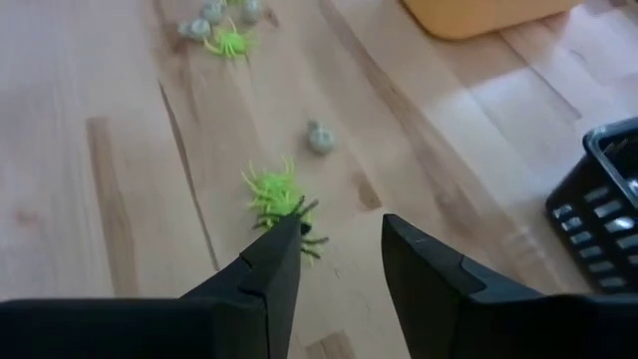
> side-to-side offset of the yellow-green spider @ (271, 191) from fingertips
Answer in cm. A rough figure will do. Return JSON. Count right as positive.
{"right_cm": -3}
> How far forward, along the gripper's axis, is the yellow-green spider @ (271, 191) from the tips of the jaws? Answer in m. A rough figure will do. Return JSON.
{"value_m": 0.06}
